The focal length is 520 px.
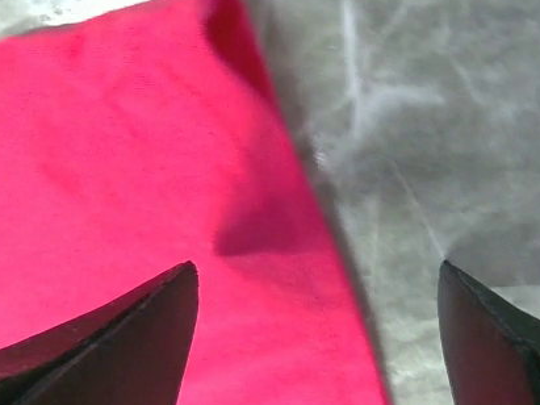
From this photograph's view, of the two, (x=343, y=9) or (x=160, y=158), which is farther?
(x=160, y=158)

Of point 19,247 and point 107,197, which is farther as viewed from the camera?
point 19,247

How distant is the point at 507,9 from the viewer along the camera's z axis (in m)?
0.10

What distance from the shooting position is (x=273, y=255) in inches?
6.20

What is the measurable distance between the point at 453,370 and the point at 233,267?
0.07m

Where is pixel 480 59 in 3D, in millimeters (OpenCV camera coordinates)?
(47, -32, 112)

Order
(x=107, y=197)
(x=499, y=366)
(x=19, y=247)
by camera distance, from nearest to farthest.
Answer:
(x=499, y=366) → (x=107, y=197) → (x=19, y=247)

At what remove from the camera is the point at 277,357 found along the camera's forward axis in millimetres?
179

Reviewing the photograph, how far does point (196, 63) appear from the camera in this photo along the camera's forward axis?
0.431ft

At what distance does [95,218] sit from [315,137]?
7.8cm

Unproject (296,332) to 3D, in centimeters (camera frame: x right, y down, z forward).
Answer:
(0.9, 4.3, 17.1)

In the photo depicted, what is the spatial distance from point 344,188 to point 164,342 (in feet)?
0.20

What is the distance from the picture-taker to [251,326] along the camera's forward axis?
0.17 meters

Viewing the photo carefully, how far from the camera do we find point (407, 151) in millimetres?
128

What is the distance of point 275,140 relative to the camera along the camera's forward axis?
13.7 centimetres

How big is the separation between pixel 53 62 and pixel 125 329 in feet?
0.26

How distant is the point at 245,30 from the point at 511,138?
69 millimetres

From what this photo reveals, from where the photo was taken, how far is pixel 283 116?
5.24 inches

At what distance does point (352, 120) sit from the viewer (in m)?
0.13

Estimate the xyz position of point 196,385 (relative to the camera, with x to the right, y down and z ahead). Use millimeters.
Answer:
(-28, 70, 200)

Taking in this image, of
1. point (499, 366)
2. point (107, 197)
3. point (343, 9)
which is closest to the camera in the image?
point (499, 366)

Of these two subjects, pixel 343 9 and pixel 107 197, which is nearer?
pixel 343 9

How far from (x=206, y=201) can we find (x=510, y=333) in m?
0.09
